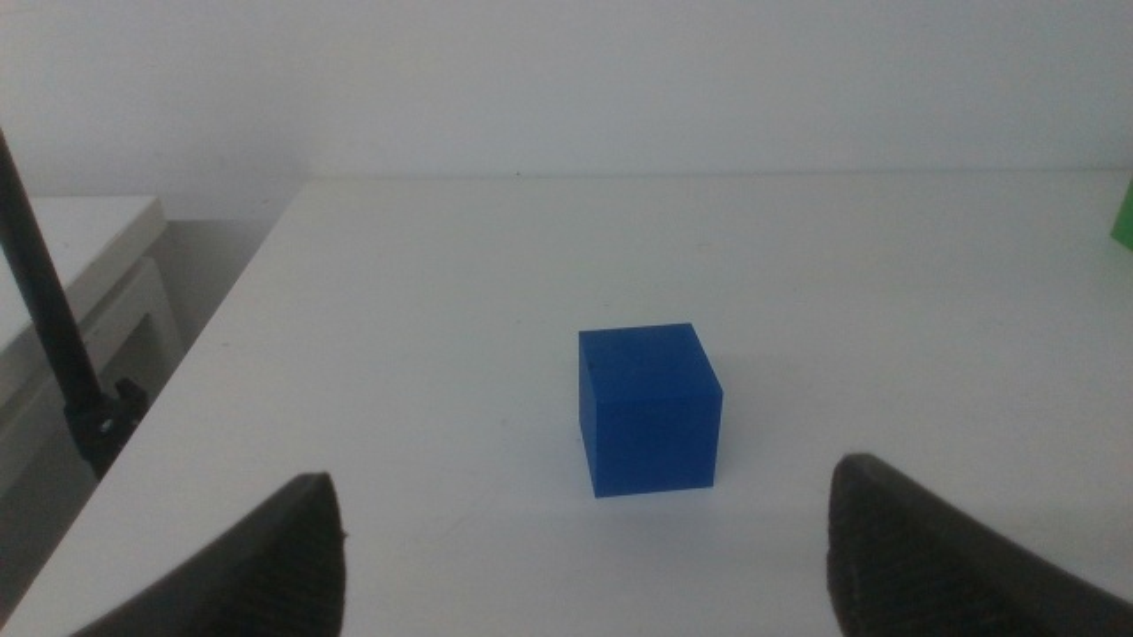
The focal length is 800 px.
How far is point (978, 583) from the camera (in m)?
0.08
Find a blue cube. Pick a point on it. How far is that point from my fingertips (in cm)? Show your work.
Where the fingertips would meet: pixel (592, 527), depth ≈ 11.9 cm
Blue cube: pixel (647, 407), depth ≈ 30.9 cm
Forward = object depth − fingertip depth = 30.9 − 11.9 = 19.0 cm
Right of the fingertips ≈ 2.7 cm
Down from the fingertips ≈ 0.3 cm
Total distance = √(forward² + right² + down²) = √(19.0² + 2.7² + 0.3²) = 19.2 cm
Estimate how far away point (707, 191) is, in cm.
61.4
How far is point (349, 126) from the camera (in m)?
0.62
